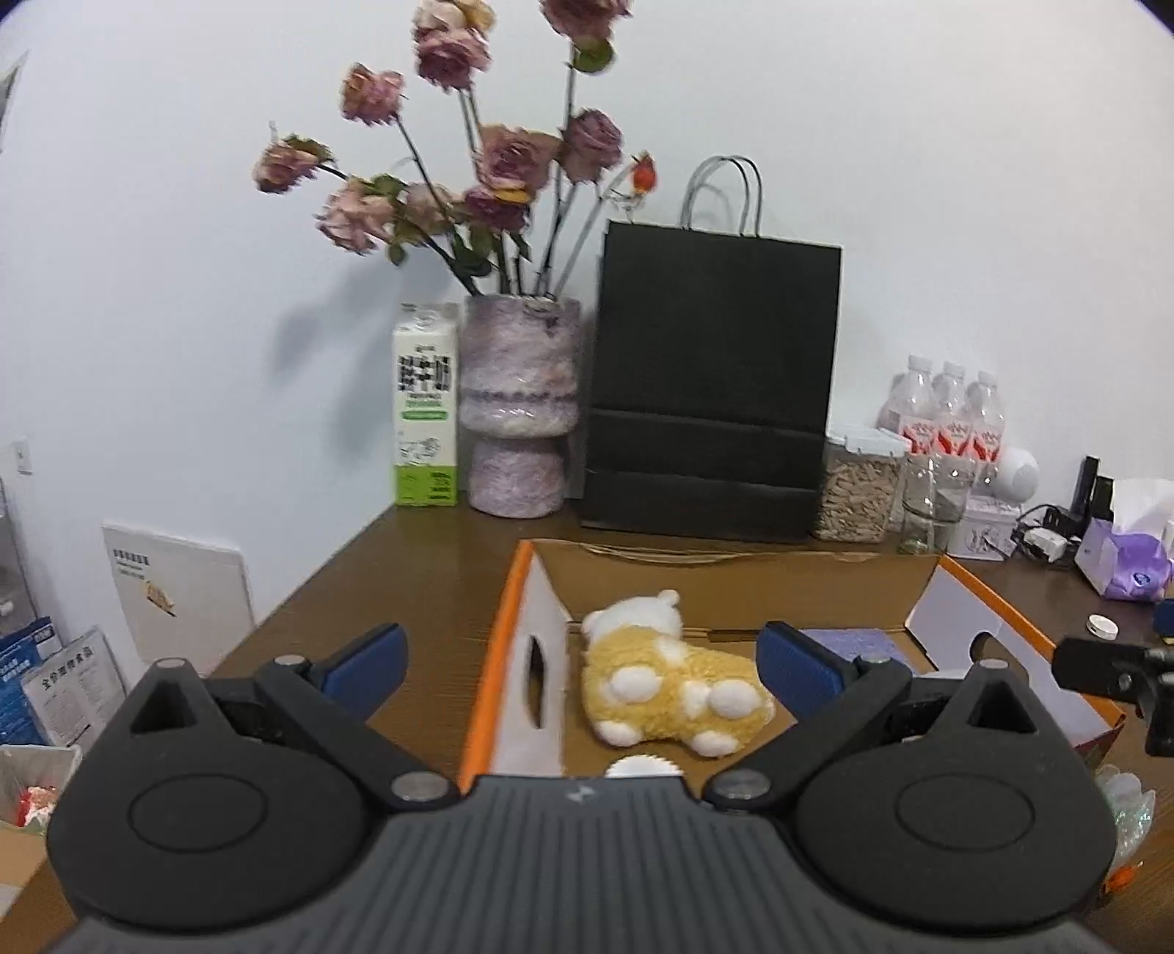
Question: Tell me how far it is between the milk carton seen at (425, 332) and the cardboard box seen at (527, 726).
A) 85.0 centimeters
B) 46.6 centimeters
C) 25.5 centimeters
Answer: B

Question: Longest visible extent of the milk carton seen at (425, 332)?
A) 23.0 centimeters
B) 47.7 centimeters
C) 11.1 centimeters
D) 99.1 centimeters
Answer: A

